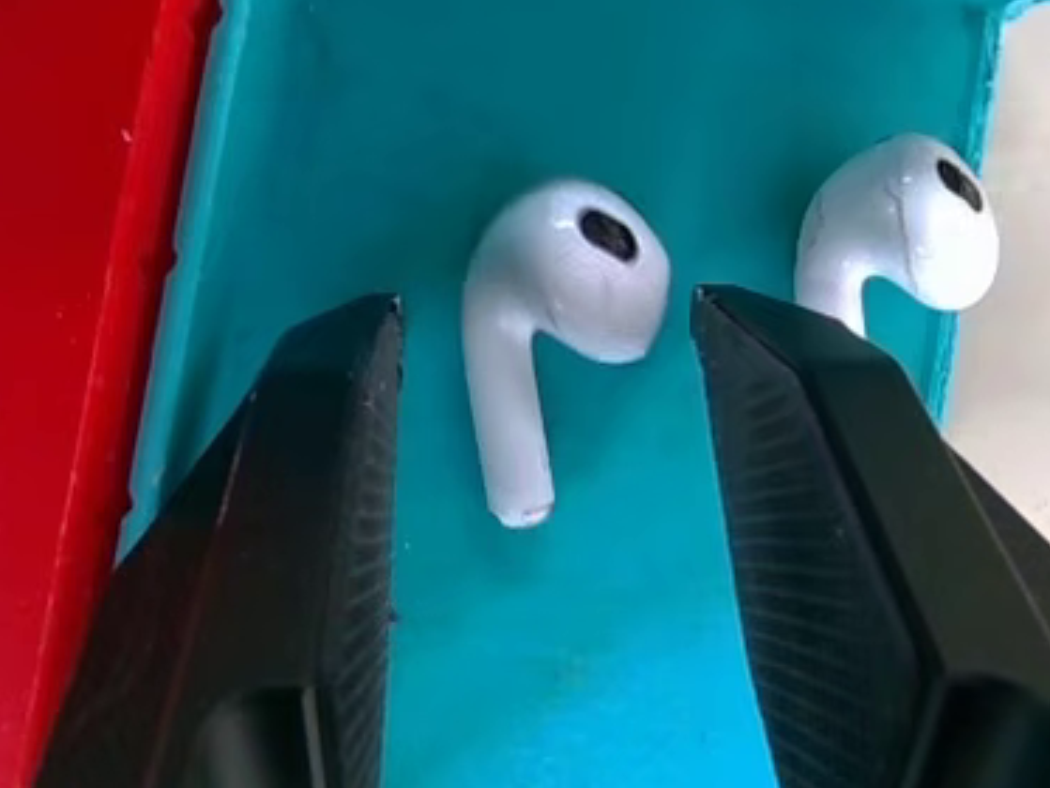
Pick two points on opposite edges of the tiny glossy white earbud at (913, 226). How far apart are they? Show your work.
Actual size ≈ 2.0 cm
Edge pixels: (796, 254), (988, 209)
Apparent size = √((988 - 796)² + (254 - 209)²) = 197 px
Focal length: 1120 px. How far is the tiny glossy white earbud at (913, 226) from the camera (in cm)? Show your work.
Depth = focal length × actual size / apparent size = 1120 × 2.0 / 197 = 11.4 cm
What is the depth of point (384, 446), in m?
0.086
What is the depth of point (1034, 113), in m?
0.138
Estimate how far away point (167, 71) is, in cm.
9.2
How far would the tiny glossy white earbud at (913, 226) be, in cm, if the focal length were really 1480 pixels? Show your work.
Depth = focal length × actual size / apparent size = 1480 × 2.0 / 197 = 15.0 cm
